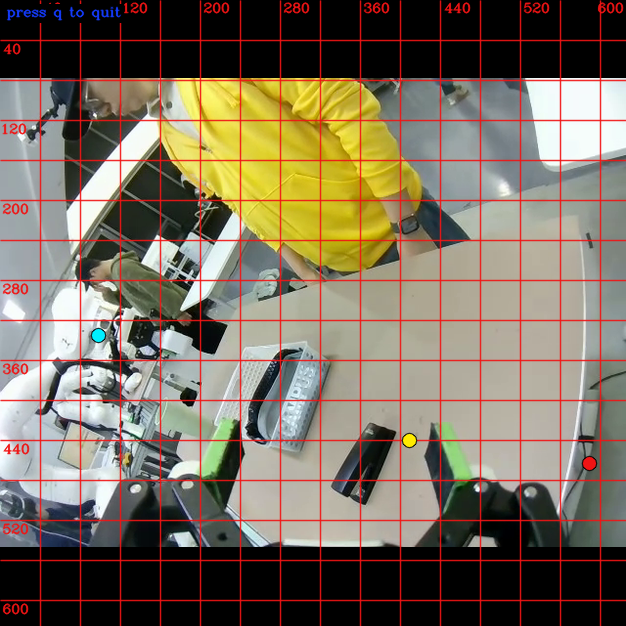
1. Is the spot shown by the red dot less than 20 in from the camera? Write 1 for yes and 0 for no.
0
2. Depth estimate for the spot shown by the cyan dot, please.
29.7 in
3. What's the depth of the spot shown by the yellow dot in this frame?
18.7 in
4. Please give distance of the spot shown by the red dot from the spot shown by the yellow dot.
32.5 in
